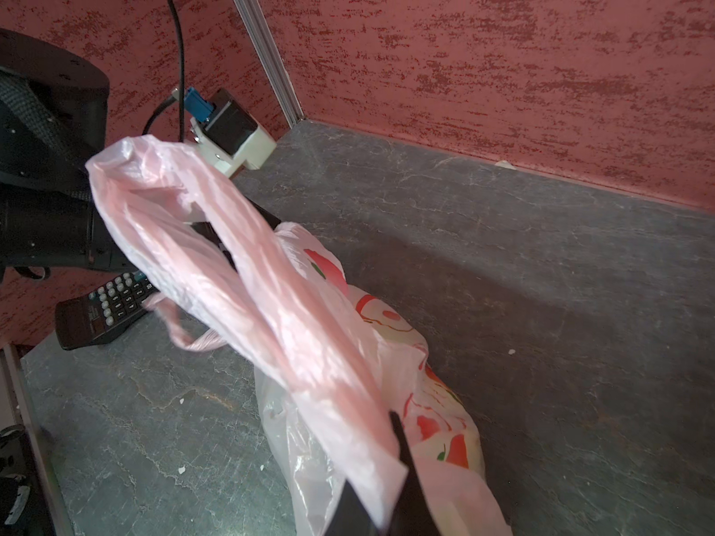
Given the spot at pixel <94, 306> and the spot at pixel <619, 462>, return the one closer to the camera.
The spot at pixel <619, 462>

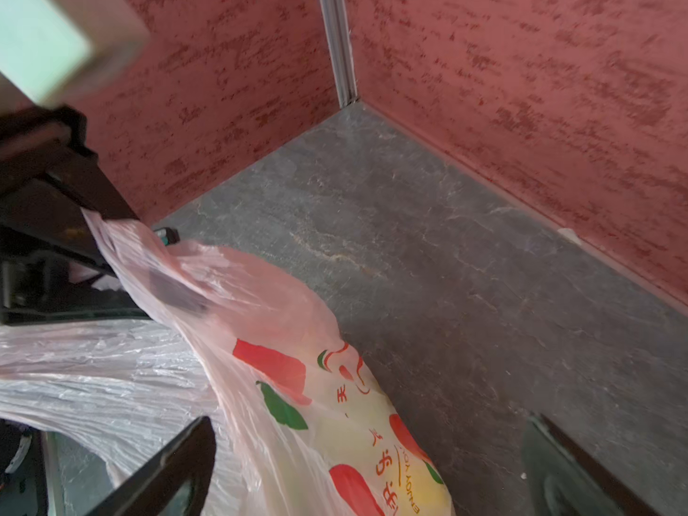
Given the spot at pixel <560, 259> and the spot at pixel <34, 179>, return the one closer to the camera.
The spot at pixel <34, 179>

